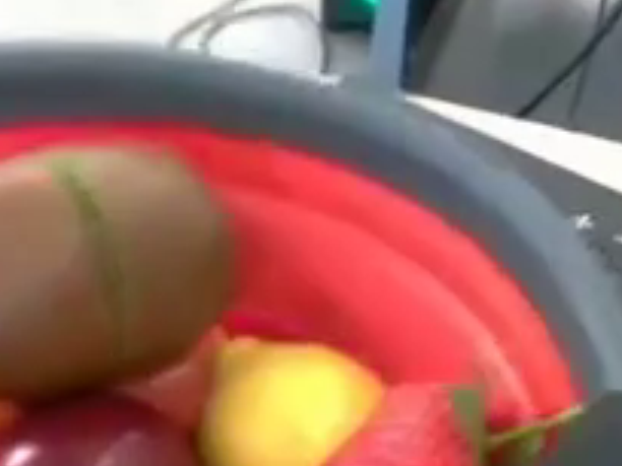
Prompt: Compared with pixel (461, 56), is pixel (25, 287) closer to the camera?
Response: Yes.

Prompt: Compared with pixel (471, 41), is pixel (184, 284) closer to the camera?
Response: Yes.

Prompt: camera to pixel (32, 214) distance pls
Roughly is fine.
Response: 20 centimeters.

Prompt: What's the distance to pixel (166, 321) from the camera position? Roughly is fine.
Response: 21 centimeters.

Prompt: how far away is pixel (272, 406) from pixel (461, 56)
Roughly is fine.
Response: 181 centimeters.

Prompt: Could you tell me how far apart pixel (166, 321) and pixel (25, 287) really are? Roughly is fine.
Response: 3 centimeters.

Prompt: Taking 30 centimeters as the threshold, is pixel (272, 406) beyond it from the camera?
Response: No.

